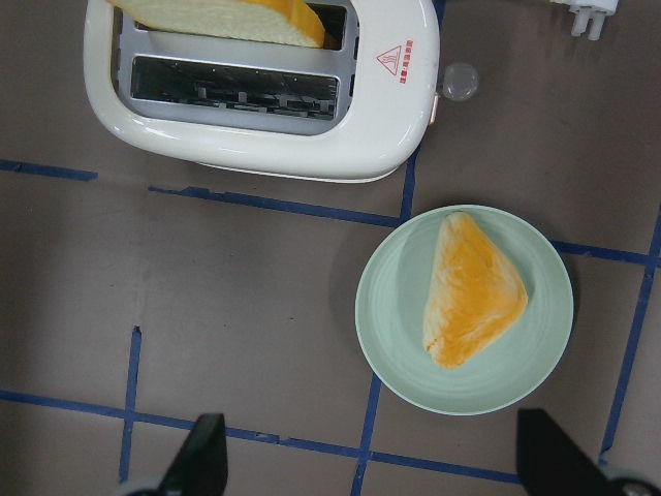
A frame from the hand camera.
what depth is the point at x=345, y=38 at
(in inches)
11.4 inches
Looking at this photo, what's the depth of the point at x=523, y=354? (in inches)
17.8 inches
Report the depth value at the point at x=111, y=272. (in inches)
18.7 inches
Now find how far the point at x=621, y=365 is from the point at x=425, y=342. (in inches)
7.7 inches
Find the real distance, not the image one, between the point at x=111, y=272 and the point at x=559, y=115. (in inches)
17.8 inches
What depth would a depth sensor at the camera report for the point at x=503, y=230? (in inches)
17.2 inches
